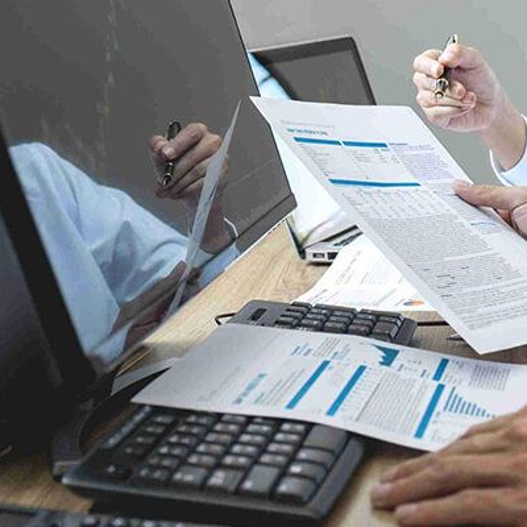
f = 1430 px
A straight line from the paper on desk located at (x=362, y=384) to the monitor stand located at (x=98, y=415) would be 162 mm long.
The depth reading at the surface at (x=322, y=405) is 821 mm.
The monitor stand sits 865 mm from the camera.
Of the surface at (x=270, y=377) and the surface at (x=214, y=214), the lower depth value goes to the surface at (x=270, y=377).
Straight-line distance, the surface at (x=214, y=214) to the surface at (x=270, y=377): 173 mm.
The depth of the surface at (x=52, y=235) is 781 mm.
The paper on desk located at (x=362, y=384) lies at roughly 854 mm from the camera.
